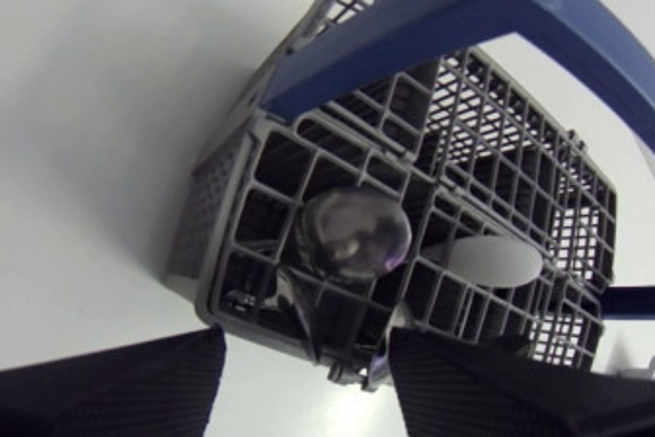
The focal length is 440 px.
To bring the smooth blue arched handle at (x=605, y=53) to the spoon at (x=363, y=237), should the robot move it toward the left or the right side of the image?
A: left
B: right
A
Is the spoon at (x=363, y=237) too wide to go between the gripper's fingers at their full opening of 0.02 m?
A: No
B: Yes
B
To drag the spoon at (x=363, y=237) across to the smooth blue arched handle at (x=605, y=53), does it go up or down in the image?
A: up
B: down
A
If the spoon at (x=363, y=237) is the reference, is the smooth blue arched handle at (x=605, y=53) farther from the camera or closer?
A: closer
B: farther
A
